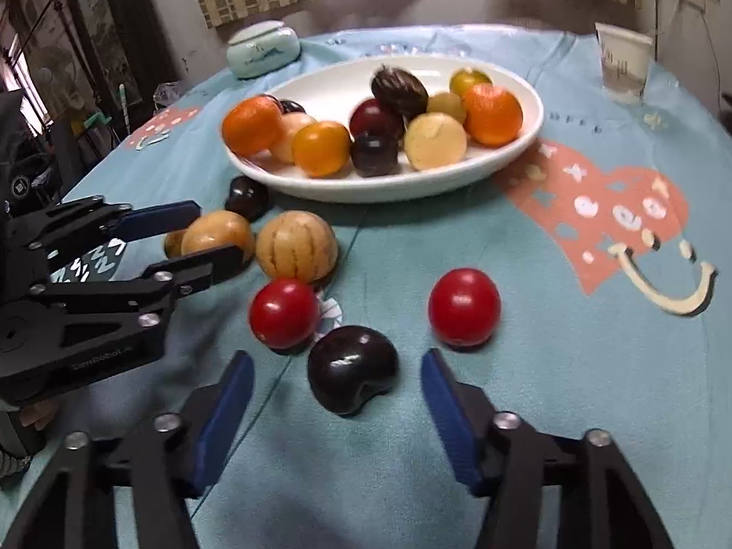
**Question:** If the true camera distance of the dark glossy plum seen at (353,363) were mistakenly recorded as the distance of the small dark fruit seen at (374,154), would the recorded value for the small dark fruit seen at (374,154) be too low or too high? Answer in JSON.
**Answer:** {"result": "too low"}

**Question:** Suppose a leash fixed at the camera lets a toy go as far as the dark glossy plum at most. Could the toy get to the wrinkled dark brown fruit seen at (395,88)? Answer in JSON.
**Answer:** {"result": "no"}

